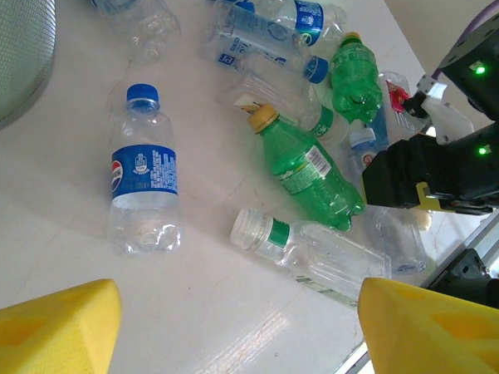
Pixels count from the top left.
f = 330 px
Excluding the object nearer the right edge of the view, which one remains, the green bottle at pixel (x=308, y=170) or the blue-labelled bottle at pixel (x=144, y=179)? -> the blue-labelled bottle
After rotating the picture half a turn, is the green bottle at pixel (x=308, y=170) on the right or left of the blue-labelled bottle at pixel (x=144, y=179)? -> left
